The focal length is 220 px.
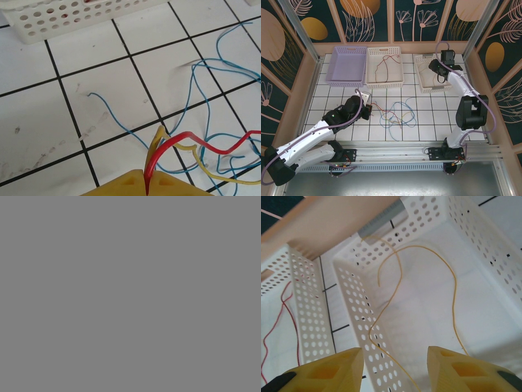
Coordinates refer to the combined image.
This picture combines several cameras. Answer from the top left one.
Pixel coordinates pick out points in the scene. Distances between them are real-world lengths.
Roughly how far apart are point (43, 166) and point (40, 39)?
0.165 m

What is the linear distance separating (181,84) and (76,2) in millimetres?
168

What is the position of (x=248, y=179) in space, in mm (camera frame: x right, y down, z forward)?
(144, 100, 261)

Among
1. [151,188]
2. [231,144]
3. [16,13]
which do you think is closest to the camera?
[151,188]

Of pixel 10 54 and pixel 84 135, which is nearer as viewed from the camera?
pixel 84 135

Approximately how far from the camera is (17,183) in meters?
0.238

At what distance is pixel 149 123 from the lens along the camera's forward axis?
0.277 m

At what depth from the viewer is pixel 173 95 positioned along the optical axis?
295 millimetres

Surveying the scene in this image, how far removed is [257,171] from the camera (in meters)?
0.266

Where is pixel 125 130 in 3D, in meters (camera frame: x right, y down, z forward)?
(-0.006, 0.039, 0.271)

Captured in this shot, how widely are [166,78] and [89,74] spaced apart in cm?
10.4

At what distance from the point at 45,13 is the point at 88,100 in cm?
11.2

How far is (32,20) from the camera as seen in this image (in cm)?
26.2

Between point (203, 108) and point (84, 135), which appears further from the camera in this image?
point (203, 108)

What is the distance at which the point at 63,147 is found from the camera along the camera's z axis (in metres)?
0.257

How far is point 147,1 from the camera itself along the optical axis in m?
0.332

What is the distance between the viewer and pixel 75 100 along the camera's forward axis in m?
0.280
